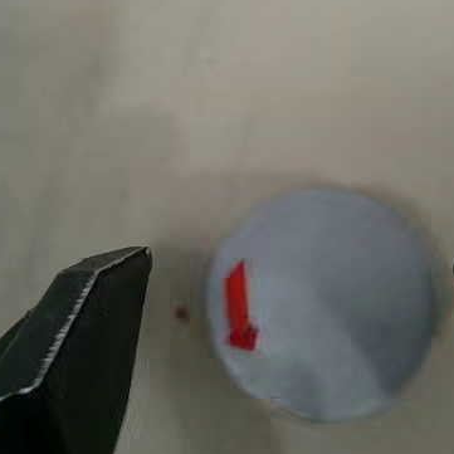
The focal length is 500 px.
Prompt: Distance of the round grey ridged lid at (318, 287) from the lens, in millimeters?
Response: 99mm.

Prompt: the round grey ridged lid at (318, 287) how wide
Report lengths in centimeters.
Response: Just about 4.5cm.

